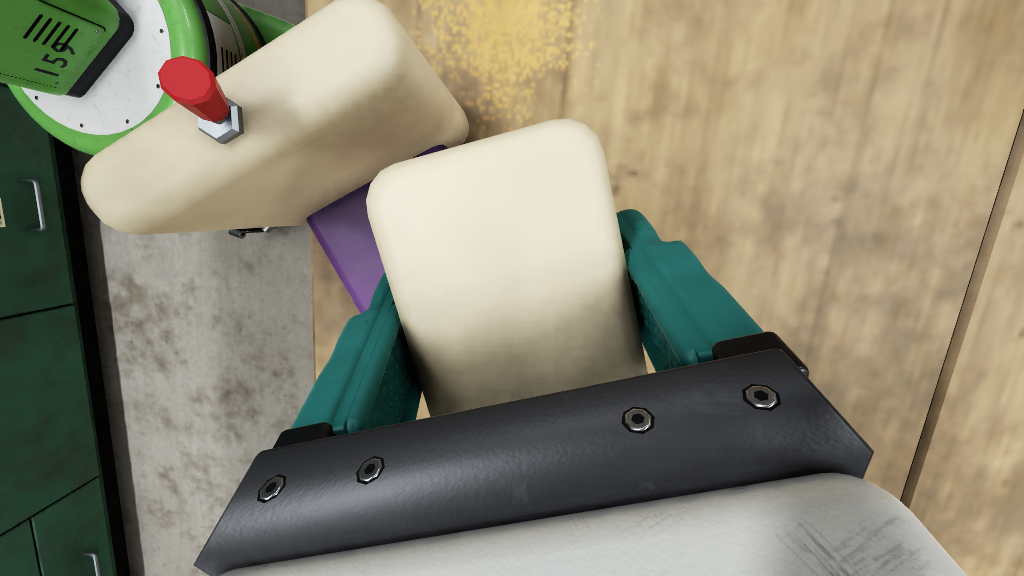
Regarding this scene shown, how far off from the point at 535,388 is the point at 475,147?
0.07m

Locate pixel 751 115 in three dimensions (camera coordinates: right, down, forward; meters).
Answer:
(0.167, -0.120, 0.273)

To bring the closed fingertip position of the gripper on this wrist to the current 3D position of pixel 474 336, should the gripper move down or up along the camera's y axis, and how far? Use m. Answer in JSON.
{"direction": "down", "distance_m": 0.021}

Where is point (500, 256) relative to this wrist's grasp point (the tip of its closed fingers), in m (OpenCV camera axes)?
(-0.005, -0.002, -0.041)

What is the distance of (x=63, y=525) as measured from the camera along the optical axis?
1215 mm

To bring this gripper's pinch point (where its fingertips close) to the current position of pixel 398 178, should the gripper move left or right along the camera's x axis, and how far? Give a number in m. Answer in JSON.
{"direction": "left", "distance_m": 0.033}

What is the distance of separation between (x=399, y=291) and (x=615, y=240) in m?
0.07

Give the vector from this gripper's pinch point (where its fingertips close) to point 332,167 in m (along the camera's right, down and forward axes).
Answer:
(-0.093, -0.054, 0.046)

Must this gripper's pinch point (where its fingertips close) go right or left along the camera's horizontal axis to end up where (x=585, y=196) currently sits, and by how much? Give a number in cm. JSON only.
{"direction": "right", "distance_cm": 1.9}

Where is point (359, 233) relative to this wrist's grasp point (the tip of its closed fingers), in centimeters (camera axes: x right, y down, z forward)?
(-10.4, -3.0, 11.2)

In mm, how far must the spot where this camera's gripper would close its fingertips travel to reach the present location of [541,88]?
184

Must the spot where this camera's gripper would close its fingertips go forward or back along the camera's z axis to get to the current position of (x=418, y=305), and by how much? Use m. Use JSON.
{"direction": "back", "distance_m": 0.037}

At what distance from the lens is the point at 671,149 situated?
280 mm

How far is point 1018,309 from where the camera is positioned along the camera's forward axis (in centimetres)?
28.7

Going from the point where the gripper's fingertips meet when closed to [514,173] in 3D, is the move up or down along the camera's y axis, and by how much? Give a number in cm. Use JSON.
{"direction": "up", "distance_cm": 2.4}

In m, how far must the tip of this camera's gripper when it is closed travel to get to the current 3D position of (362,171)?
0.13

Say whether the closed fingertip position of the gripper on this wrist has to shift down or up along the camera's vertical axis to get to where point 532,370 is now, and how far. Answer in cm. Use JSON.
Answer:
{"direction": "down", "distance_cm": 3.2}

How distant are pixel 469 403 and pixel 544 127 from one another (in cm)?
8.4

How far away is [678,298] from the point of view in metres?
0.09

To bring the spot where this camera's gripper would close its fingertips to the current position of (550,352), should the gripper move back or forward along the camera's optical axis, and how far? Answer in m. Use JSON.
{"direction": "back", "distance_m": 0.037}
